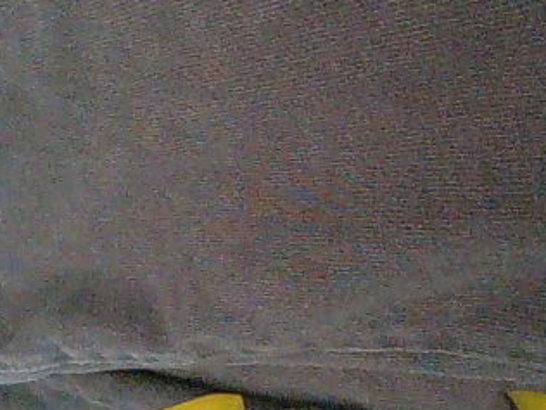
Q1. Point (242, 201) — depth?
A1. 5.9 inches

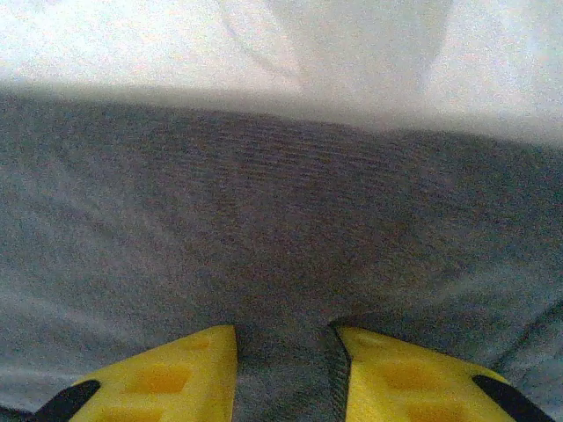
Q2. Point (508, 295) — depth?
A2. 2.7 inches

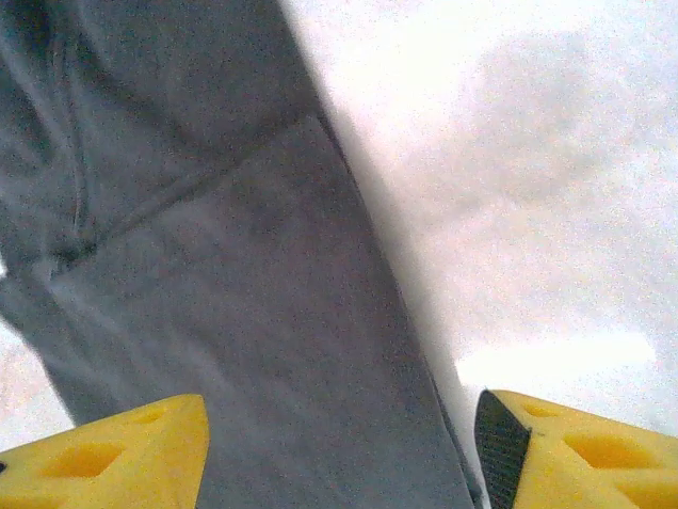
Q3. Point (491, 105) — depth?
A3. 5.3 inches

